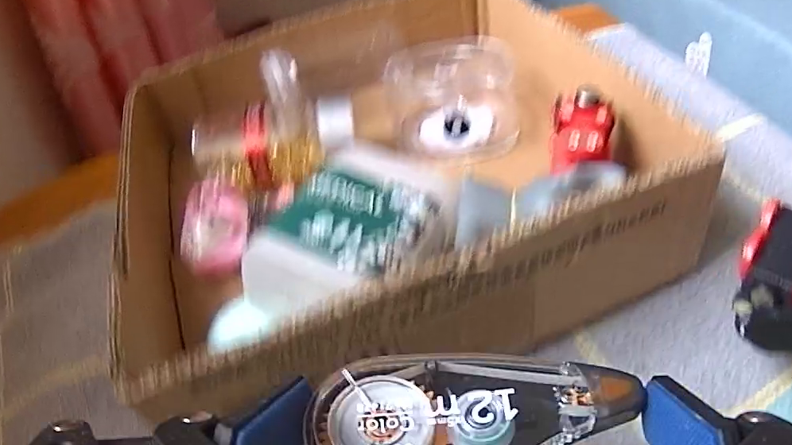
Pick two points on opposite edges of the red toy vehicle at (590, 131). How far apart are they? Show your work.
True span ≈ 2.7 cm
Edge pixels: (553, 128), (612, 134)
Span in pixels = √((612 − 553)² + (134 − 128)²) = 59 px
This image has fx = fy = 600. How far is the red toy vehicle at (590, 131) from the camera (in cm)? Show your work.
Depth = focal length × true span / span in pixels = 600 × 2.7 / 59 = 27.5 cm
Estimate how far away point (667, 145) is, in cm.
26.7
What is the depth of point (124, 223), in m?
0.229
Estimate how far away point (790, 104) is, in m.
0.720
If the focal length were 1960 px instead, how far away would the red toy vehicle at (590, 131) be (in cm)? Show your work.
Depth = focal length × true span / span in pixels = 1960 × 2.7 / 59 = 89.7 cm
